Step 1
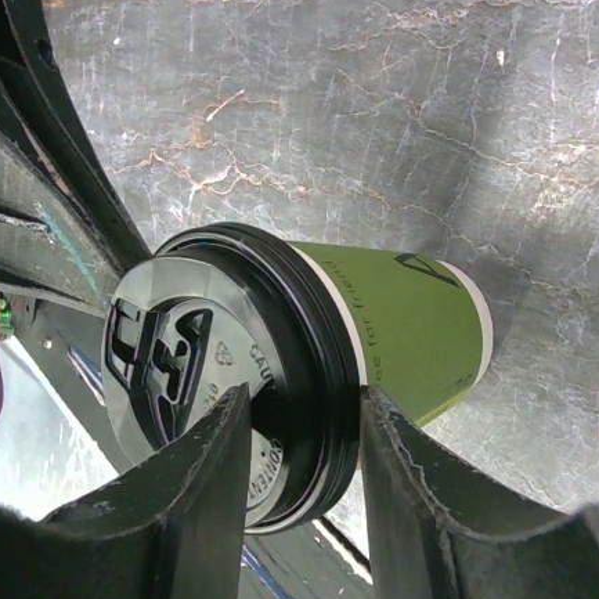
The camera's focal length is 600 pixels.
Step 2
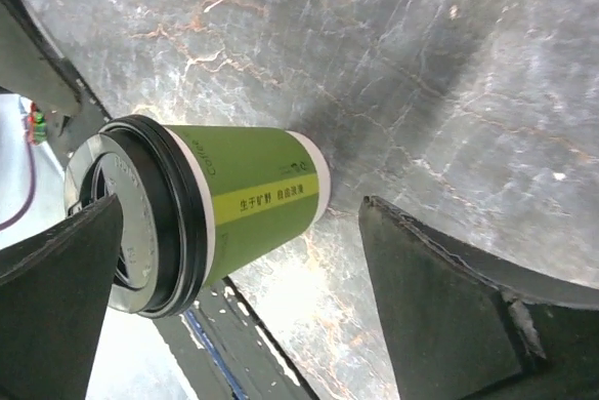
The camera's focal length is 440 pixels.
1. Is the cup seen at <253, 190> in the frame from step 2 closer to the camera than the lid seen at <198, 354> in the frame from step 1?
Nope.
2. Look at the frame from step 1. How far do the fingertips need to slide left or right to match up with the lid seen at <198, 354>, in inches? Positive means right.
-1
